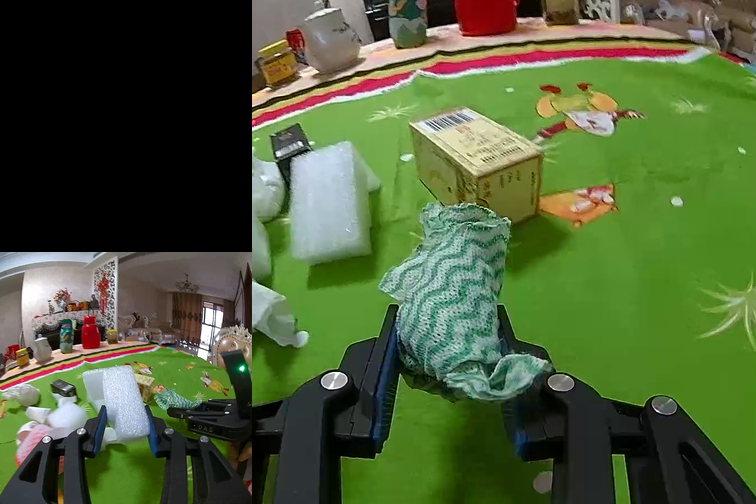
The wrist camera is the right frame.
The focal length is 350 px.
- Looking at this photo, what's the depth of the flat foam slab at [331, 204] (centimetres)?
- 20.5 centimetres
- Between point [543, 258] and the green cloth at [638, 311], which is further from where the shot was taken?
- point [543, 258]
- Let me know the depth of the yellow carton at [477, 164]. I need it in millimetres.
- 193 millimetres
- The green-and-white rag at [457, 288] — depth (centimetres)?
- 10.1 centimetres
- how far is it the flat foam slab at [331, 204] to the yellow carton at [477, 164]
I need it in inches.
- 3.9 inches
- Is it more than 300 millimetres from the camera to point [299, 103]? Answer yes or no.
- yes
